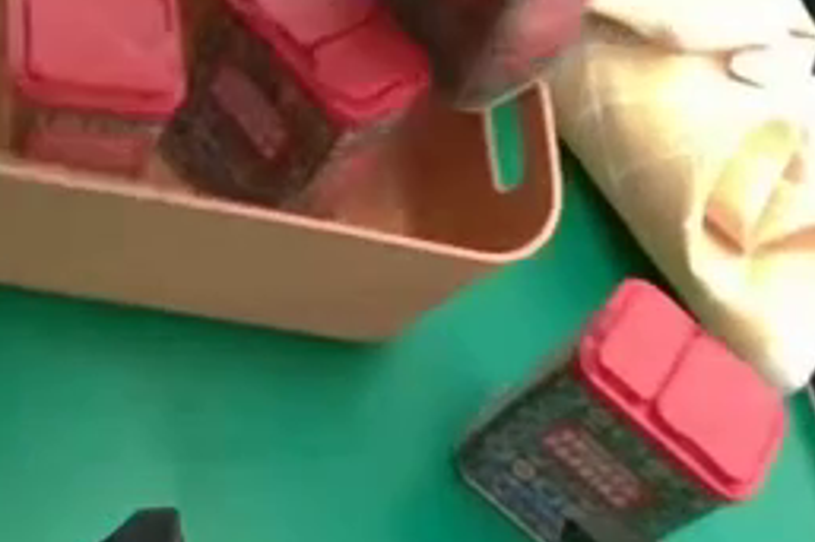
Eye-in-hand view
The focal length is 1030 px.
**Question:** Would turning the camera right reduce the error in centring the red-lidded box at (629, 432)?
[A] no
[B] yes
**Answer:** [B]

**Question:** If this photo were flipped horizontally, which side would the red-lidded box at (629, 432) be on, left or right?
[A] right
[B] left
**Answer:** [B]

